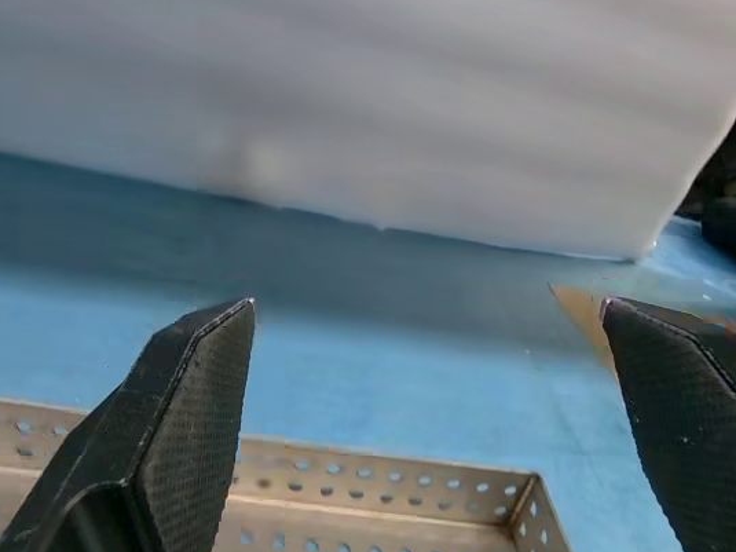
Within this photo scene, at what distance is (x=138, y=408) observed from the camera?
0.213 feet

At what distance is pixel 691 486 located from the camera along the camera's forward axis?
75mm

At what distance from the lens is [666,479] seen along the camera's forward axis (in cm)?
8.1

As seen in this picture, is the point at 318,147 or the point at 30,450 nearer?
the point at 30,450

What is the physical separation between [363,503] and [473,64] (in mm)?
406

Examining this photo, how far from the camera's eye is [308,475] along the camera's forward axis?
25.5 cm

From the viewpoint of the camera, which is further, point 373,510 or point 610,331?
point 373,510

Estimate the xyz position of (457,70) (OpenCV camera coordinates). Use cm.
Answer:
(8.5, -19.5, 50.4)

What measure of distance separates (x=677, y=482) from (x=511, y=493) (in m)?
0.206

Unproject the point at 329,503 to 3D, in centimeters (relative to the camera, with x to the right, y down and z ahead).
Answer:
(-1.8, 10.8, 26.0)

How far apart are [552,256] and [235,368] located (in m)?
0.608

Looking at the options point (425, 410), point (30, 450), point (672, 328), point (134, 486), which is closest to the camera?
point (134, 486)

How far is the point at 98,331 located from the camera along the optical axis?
33.1 centimetres

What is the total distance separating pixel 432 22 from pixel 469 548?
418mm

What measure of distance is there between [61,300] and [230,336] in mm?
314

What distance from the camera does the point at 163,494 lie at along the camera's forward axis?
6.3 centimetres

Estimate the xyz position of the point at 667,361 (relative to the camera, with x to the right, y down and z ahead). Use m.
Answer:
(0.045, 0.013, 0.081)

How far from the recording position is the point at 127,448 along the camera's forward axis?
0.197ft

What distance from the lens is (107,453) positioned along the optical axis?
0.196 ft

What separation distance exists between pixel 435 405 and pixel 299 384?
0.090 metres

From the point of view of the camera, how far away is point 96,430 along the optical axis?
0.206ft

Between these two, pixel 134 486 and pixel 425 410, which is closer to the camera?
pixel 134 486

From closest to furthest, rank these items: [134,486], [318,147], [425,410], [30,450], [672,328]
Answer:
1. [134,486]
2. [672,328]
3. [30,450]
4. [425,410]
5. [318,147]
